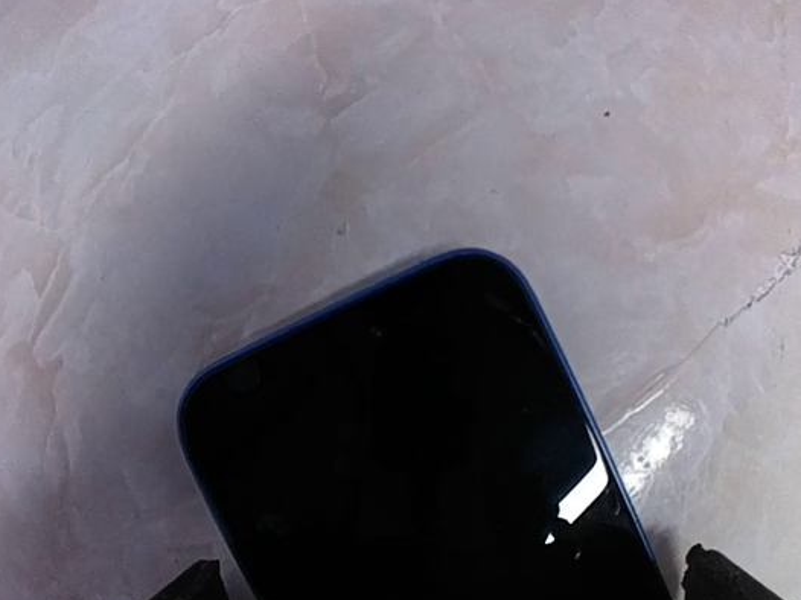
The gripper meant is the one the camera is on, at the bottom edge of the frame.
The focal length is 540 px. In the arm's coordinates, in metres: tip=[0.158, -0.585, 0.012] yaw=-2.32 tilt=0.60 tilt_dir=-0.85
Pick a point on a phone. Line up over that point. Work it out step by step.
Phone: at (402, 463)
Where the gripper would land: (455, 589)
Offset right in the image: about -0.009 m
Offset up in the image: about 0.026 m
Image right, in the arm's axes = (cos(yaw), sin(yaw)) = (cos(-2.32), sin(-2.32)) = (-0.681, -0.732)
Image up, in the arm's axes = (-sin(yaw), cos(yaw)) = (0.732, -0.681)
Move = offset right * image right + offset up * image up = -0.009 * (-0.681, -0.732) + 0.026 * (0.732, -0.681) = (0.025, -0.011) m
New position = tip + move = (0.158, -0.585) + (0.025, -0.011) = (0.183, -0.596) m
Distance to move = sqrt(0.025^2 + (-0.011)^2) = 0.027 m
Already lined up (within 0.02 m)? 0.027 >= 0.02, so no
